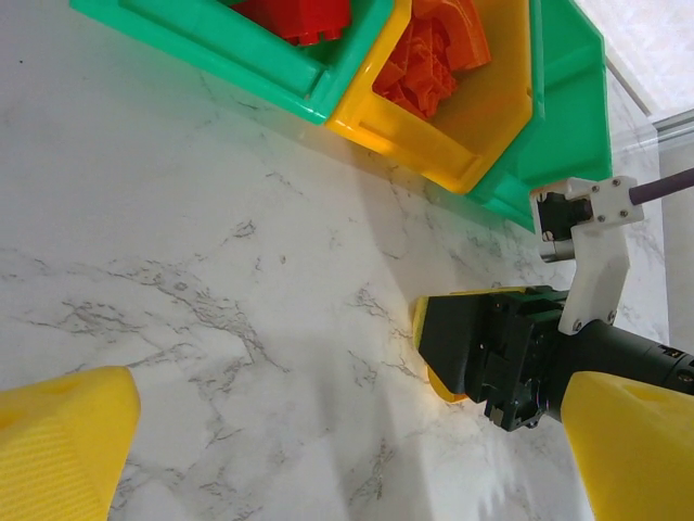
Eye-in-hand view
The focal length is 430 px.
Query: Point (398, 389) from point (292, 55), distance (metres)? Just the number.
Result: 0.204
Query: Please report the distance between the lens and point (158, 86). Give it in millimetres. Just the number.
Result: 207
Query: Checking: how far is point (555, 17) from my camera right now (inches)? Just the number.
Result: 13.6
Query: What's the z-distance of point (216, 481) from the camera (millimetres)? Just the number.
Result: 197
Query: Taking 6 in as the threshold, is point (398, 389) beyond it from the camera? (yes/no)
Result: Yes
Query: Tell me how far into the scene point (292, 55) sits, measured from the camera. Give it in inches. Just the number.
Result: 8.0
